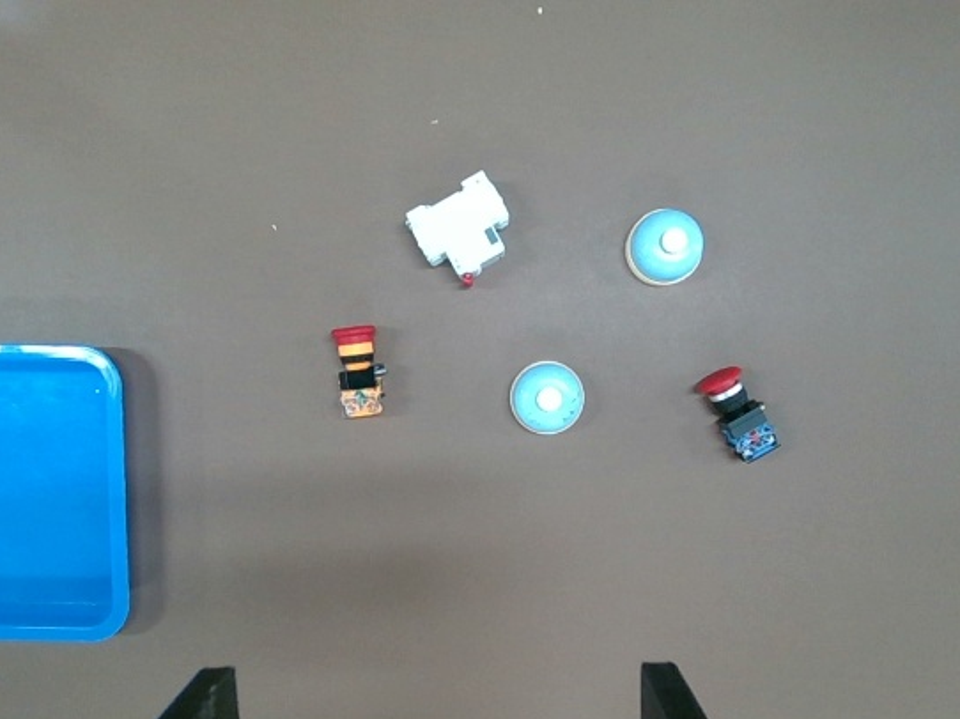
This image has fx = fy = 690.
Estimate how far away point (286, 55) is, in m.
0.587
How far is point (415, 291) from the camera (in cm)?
60.3
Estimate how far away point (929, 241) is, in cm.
58.6
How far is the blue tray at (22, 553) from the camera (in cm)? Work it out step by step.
True span ≈ 26.1 cm
Edges: (21, 346), (21, 638)
Span in pixels = 638 − 346 = 292 px
Distance from the camera = focal length × true span ÷ span in pixels = 690 × 26.1 ÷ 292 = 61.7 cm
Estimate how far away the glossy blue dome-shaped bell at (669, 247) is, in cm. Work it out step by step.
True span ≈ 6.2 cm
Edges: (626, 247), (702, 247)
Span in pixels = 702 − 626 = 76 px
Distance from the camera = focal length × true span ÷ span in pixels = 690 × 6.2 ÷ 76 = 56.3 cm
